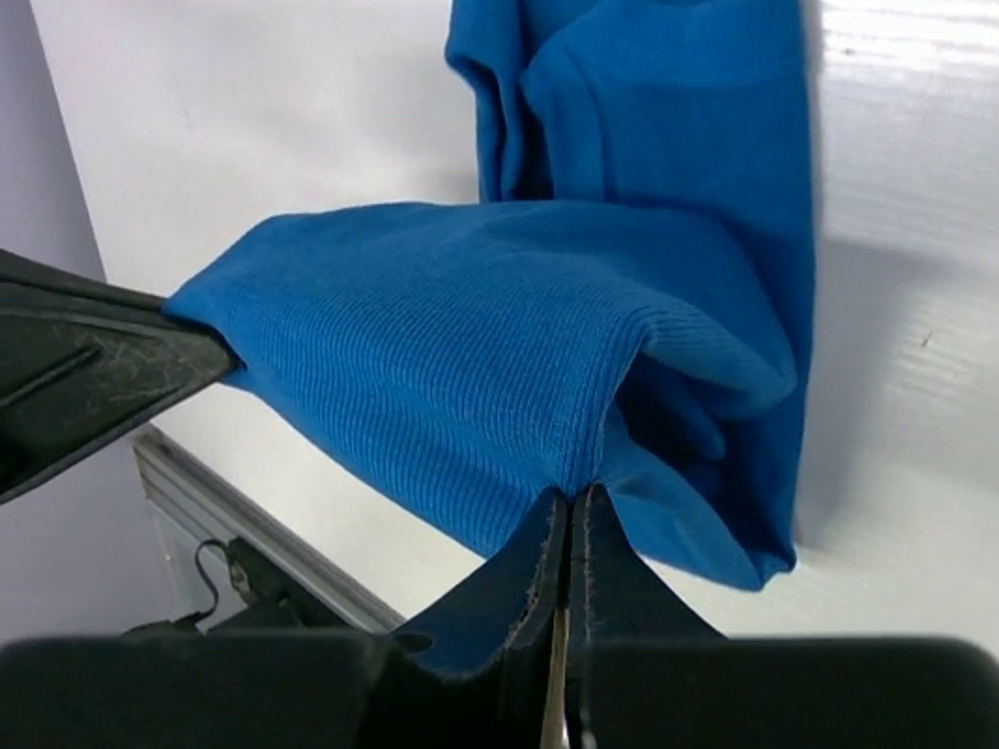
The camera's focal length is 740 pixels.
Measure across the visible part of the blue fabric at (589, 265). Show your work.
Actual size: about 17.0 cm
Endpoints: (254, 229), (812, 289)
Size in pixels = sqrt((812 - 254)^2 + (289 - 229)^2) = 561 px
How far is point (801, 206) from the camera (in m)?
0.22
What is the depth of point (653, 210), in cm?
23.1
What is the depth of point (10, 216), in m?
0.59
